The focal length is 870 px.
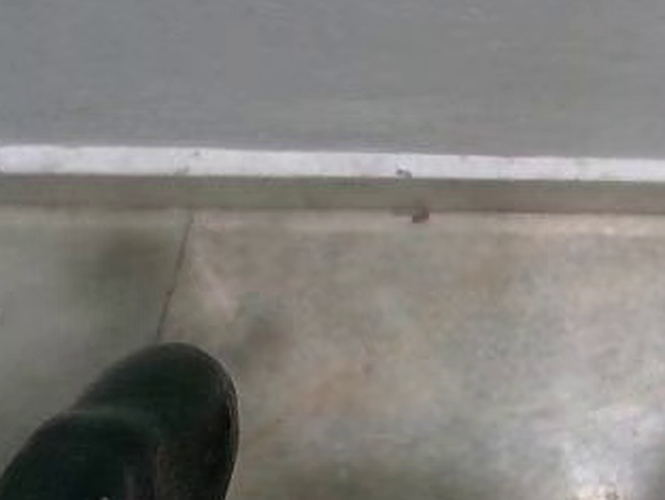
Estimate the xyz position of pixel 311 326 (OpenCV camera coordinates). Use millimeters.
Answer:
(-16, 60, 682)

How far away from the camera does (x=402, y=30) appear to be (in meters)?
0.424

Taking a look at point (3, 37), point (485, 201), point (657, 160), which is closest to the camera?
point (3, 37)

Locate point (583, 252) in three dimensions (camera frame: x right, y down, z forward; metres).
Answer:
(0.198, 0.001, 0.668)

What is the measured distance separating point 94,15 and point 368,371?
0.343 m

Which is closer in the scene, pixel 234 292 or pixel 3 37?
pixel 3 37

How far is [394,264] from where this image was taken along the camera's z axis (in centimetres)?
68.4

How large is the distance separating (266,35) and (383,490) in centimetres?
36.3

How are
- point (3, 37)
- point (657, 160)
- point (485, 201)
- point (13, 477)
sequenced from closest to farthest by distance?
point (13, 477)
point (3, 37)
point (657, 160)
point (485, 201)

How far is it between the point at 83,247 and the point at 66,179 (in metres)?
0.083

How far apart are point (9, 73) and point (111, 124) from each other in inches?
3.17

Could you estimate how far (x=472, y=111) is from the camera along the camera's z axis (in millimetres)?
514

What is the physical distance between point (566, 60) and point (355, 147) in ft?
0.591

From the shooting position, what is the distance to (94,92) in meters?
0.522

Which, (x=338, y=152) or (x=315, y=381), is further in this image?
(x=315, y=381)

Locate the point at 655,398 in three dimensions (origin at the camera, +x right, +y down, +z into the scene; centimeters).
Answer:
(24.9, 11.4, 63.9)

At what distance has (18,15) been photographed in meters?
0.434

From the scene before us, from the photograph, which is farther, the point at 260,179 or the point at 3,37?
the point at 260,179

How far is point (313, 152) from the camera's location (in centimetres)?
60.1

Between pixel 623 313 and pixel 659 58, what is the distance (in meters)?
0.274

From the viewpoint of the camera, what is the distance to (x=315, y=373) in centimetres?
67.4

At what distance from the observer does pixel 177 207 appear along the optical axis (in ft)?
2.308

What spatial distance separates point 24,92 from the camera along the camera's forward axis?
0.524 m
